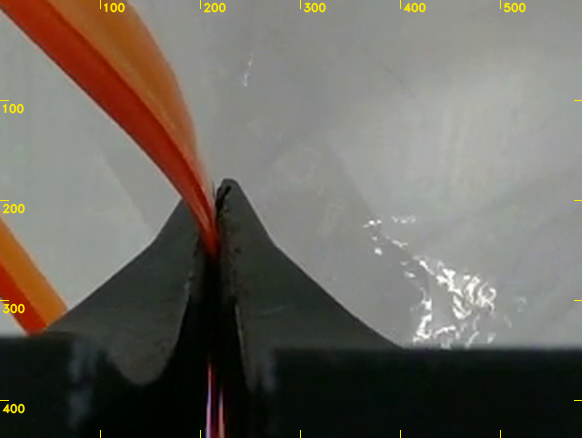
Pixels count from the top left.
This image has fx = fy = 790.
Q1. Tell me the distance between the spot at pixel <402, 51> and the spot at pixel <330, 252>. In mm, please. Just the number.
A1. 78

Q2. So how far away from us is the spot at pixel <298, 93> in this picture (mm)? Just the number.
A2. 270

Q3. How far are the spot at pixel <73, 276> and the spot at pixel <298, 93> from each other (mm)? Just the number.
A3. 114

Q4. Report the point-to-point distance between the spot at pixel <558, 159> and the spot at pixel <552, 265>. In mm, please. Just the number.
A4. 40

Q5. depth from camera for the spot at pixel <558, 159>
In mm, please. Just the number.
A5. 275

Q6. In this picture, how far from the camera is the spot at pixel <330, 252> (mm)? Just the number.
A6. 293

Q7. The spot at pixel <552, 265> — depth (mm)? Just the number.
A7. 290

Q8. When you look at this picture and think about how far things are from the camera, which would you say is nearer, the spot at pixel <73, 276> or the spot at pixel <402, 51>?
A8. spot at pixel <402, 51>

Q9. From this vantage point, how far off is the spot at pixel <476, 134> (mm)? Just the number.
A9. 273

